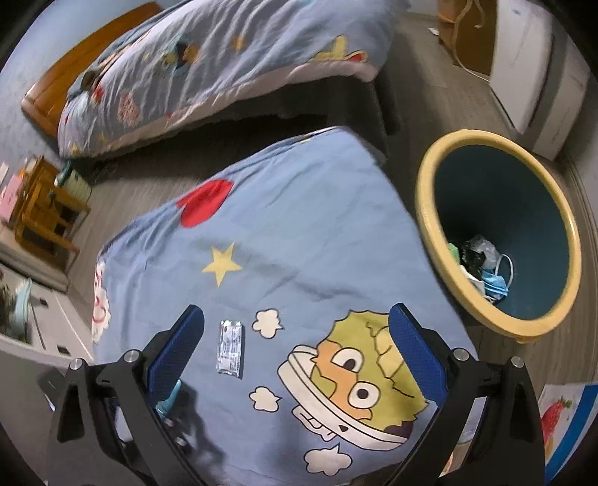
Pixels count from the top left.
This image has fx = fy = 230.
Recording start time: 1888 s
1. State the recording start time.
The recording start time is 1888 s.
2. Tell me how far into the scene the bed at x=224, y=64 sits, measured from the camera.
13.7 inches
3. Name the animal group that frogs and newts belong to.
Amphibians.
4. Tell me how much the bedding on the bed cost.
Can't tell from the photo.
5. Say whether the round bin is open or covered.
The bin is open, with no lid on it.
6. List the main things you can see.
I can see a bed with printed bedding, a blue cartoon-print cloth, a small silvery packet, a bin with some trash in it, a wooden chair and two gripper fingers.
